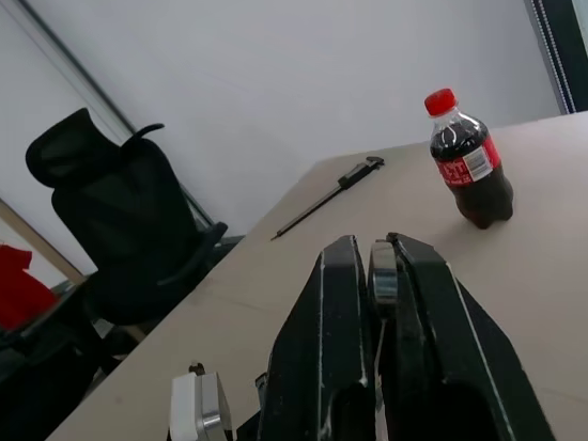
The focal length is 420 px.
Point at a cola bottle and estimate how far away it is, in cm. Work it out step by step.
Position in the image: (464, 153)
Edges: (435, 93), (498, 219)
Span in pixels = √((498 - 435)² + (219 - 93)²) = 141 px
Actual span ≈ 14.4 cm
Distance = focal length · actual span / span in pixels = 420 · 14.4 / 141 = 42.9 cm
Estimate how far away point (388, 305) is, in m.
0.069
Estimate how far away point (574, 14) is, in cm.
69.0
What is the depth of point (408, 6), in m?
0.830
